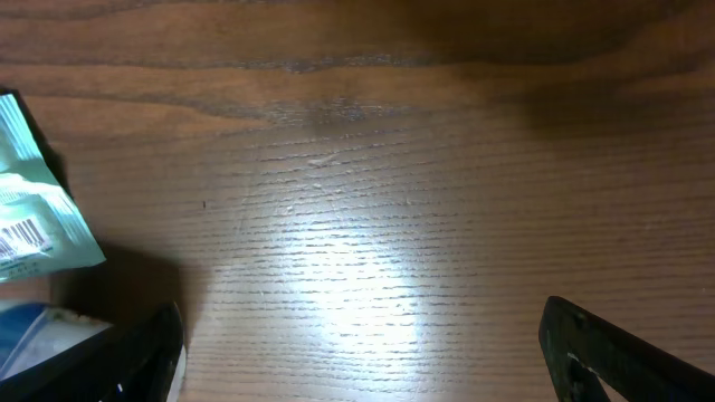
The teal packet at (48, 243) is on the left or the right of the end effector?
left
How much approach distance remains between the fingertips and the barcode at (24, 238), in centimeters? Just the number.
7.2
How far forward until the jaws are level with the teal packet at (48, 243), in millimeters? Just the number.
78
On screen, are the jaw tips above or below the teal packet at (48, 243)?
below
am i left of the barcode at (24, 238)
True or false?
false
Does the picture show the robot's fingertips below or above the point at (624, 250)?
below
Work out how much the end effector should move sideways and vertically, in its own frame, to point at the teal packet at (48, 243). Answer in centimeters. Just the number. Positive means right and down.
(-15.0, 2.2)
